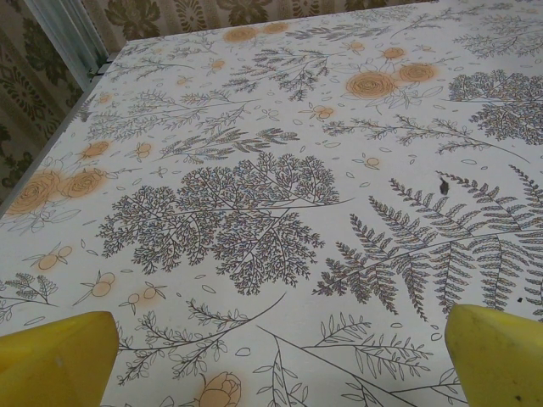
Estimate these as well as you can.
What advance is still needed to bring the fingertips level with the floral sheet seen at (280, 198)?
Answer: 12.1 cm
Is the gripper's aim off the floral sheet by no more than 0.7 cm?
Answer: no
